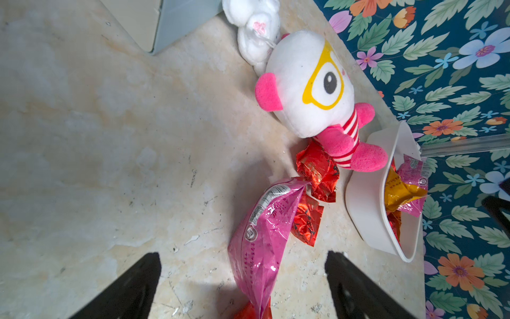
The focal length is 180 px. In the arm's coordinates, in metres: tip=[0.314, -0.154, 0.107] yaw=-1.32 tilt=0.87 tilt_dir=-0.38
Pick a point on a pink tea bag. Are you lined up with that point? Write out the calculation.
Pink tea bag: pixel (261, 236)
Where the gripper would land if it went straight down: (191, 233)
Gap right in the image ≈ 0.052 m
Gap up in the image ≈ -0.002 m
Image right, in the arm's axes = (cos(yaw), sin(yaw)) = (cos(-1.32), sin(-1.32)) = (0.248, -0.969)
Image up, in the arm's axes = (-sin(yaw), cos(yaw)) = (0.969, 0.248)
Move = gap right * image right + gap up * image up = 0.052 * (0.248, -0.969) + (-0.002) * (0.969, 0.248) = (0.011, -0.051) m
New position = tip + move = (0.314, -0.154) + (0.011, -0.051) = (0.325, -0.205) m
Distance to move = sqrt(0.011^2 + (-0.051)^2) = 0.052 m
Lined up (within 0.02 m)? 0.052 >= 0.02, so no
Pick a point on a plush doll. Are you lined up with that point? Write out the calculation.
Plush doll: pixel (305, 89)
Where the gripper would land if it went straight down: (191, 233)
Gap right in the image ≈ 0.082 m
Gap up in the image ≈ 0.131 m
Image right, in the arm's axes = (cos(yaw), sin(yaw)) = (cos(-1.32), sin(-1.32)) = (0.248, -0.969)
Image up, in the arm's axes = (-sin(yaw), cos(yaw)) = (0.969, 0.248)
Move = gap right * image right + gap up * image up = 0.082 * (0.248, -0.969) + 0.131 * (0.969, 0.248) = (0.147, -0.047) m
New position = tip + move = (0.314, -0.154) + (0.147, -0.047) = (0.461, -0.201) m
Distance to move = sqrt(0.147^2 + (-0.047)^2) = 0.154 m
Lined up (within 0.02 m)? 0.154 >= 0.02, so no
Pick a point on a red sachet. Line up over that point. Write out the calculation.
Red sachet: pixel (317, 168)
Where the gripper would land if it went straight down: (191, 233)
Gap right in the image ≈ 0.158 m
Gap up in the image ≈ 0.067 m
Image right, in the arm's axes = (cos(yaw), sin(yaw)) = (cos(-1.32), sin(-1.32)) = (0.248, -0.969)
Image up, in the arm's axes = (-sin(yaw), cos(yaw)) = (0.969, 0.248)
Move = gap right * image right + gap up * image up = 0.158 * (0.248, -0.969) + 0.067 * (0.969, 0.248) = (0.104, -0.136) m
New position = tip + move = (0.314, -0.154) + (0.104, -0.136) = (0.418, -0.290) m
Distance to move = sqrt(0.104^2 + (-0.136)^2) = 0.171 m
Lined up before the move (within 0.02 m)? 0.171 >= 0.02, so no
